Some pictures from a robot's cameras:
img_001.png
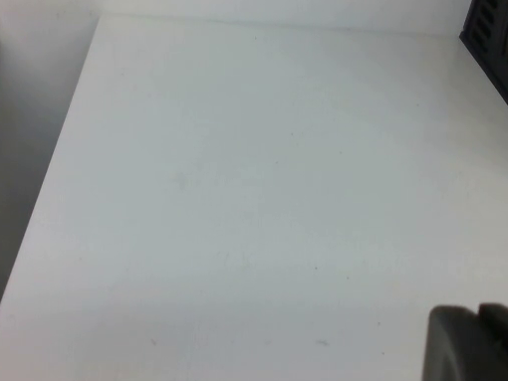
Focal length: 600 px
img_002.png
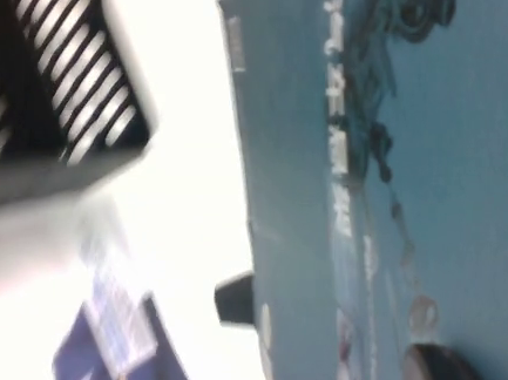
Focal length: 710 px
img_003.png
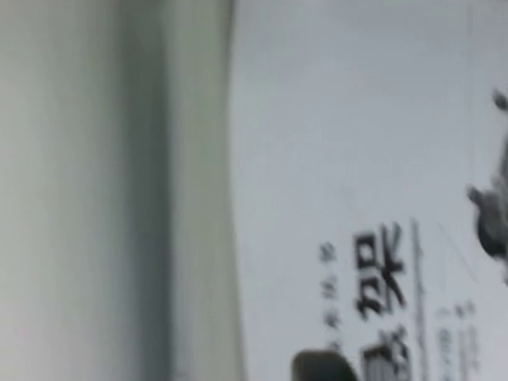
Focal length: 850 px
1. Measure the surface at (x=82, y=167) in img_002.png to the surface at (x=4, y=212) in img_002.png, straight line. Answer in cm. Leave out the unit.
6.1
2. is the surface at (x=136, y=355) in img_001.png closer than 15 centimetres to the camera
No.
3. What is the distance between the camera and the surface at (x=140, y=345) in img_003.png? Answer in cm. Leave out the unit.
22.5
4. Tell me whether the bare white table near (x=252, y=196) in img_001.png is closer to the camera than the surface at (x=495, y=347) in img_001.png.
No.
